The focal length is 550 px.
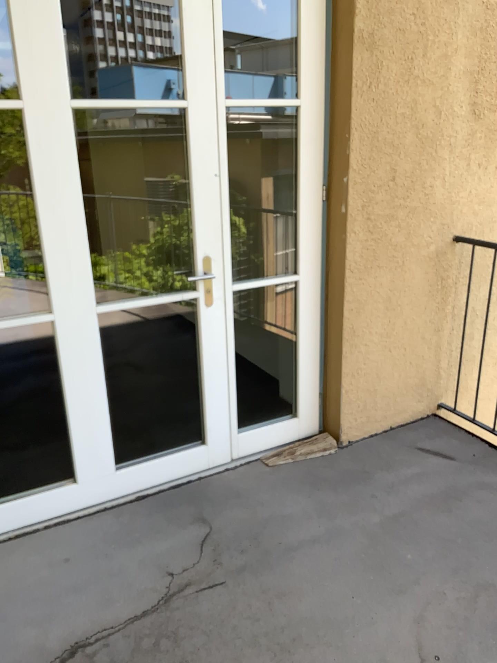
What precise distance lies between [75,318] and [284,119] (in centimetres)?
126

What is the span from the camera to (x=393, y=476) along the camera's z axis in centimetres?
263

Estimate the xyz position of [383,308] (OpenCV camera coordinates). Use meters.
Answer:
(0.69, -0.08, 2.83)

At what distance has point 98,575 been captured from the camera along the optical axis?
6.91 feet

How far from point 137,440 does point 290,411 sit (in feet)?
2.77

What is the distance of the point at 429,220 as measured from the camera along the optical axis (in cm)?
281

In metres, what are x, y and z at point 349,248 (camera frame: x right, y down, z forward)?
(0.48, -0.36, 2.63)

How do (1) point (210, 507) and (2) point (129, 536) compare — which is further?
(1) point (210, 507)

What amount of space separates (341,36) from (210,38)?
0.57m

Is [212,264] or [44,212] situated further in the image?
[212,264]

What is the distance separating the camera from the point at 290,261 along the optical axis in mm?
2750

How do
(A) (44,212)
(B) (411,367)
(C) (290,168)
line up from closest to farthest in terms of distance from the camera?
(A) (44,212) < (C) (290,168) < (B) (411,367)

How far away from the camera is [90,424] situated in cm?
239

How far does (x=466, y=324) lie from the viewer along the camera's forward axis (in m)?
3.10

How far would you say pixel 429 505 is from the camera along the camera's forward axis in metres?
2.42

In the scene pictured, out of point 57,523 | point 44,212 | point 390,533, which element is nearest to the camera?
point 44,212

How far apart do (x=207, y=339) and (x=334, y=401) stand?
796 millimetres

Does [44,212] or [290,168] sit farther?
[290,168]

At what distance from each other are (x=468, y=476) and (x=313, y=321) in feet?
3.40

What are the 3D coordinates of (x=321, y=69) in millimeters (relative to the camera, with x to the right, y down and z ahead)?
(317, -1097, 2391)

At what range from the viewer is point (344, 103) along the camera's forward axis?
7.99 feet

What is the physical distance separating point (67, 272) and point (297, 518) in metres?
1.40

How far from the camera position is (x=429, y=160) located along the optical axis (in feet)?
8.87
